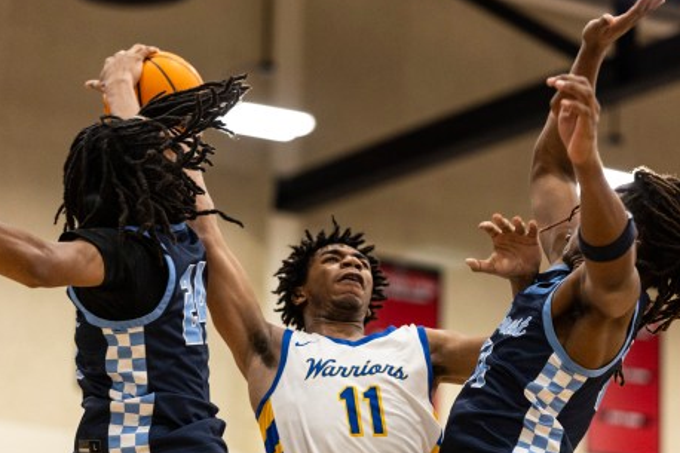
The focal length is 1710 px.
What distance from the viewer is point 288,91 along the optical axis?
15.8 metres

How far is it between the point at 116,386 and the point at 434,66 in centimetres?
1209

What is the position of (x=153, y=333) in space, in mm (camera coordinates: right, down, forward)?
(-532, 305, 4887)

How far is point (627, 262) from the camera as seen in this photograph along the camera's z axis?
16.0ft

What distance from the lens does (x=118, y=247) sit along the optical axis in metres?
4.81

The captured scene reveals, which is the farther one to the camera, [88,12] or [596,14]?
[596,14]

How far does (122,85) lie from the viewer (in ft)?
18.7

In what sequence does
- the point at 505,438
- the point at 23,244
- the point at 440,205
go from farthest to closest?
the point at 440,205
the point at 505,438
the point at 23,244

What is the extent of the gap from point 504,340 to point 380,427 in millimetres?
1101

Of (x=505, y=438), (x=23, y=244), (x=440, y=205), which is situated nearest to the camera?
(x=23, y=244)

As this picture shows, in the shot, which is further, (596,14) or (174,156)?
(596,14)

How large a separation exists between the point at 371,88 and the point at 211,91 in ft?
36.2

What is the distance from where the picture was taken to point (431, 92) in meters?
16.7

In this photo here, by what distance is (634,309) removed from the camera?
5.16 meters

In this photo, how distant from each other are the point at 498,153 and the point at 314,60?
2.23 m

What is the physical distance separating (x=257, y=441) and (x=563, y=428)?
32.1ft

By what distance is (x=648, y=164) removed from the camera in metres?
17.4

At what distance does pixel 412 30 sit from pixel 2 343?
17.2 feet

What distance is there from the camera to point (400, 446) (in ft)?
20.8

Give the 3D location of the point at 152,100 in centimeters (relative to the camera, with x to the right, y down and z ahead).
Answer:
(-61, -41, 552)

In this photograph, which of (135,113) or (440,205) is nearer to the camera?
(135,113)

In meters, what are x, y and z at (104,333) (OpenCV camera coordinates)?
(-0.67, 0.30, 4.87)

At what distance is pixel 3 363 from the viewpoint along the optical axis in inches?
545
